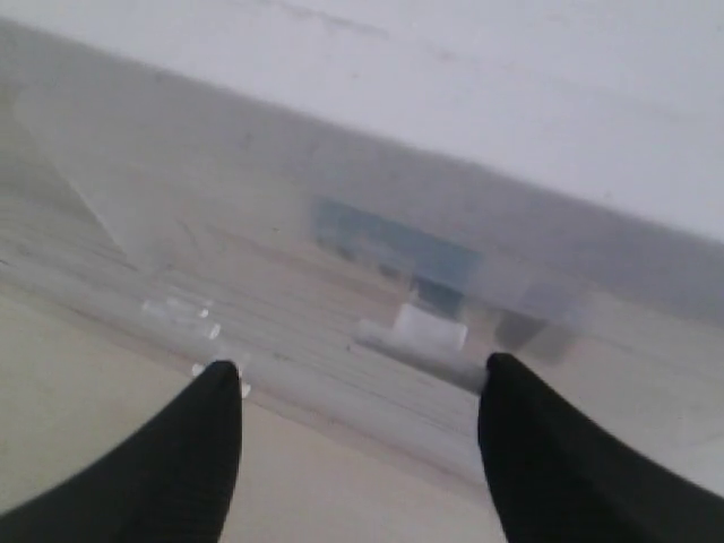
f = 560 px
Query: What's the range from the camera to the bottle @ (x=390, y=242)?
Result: 4.1 in.
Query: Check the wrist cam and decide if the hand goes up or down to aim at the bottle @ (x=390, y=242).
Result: Up.
